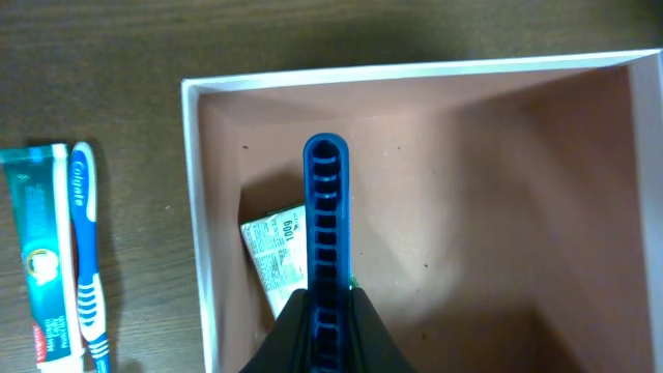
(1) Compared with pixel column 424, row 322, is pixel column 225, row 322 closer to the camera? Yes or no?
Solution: Yes
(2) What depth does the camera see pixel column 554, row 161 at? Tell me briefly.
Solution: From the viewpoint of this photo, pixel column 554, row 161 is 0.202 m away.
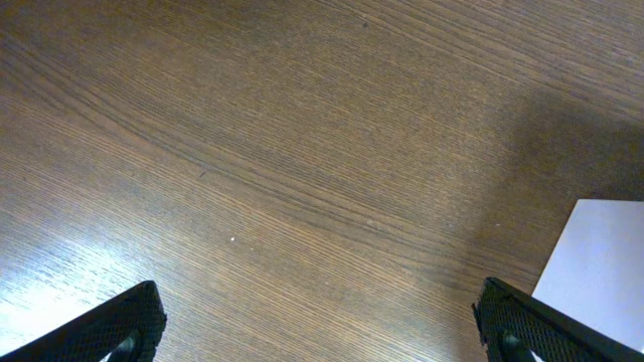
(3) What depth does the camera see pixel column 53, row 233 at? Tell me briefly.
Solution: From the viewpoint of this photo, pixel column 53, row 233 is 0.283 m away.
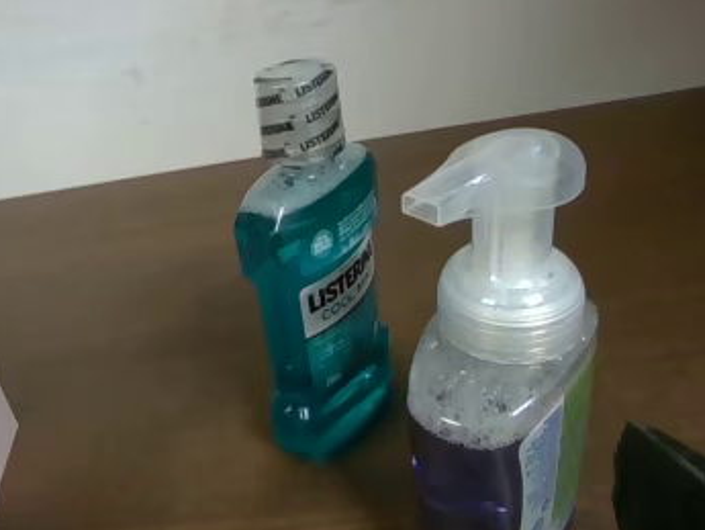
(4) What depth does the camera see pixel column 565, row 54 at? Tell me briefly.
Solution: From the viewpoint of this photo, pixel column 565, row 54 is 0.627 m away.
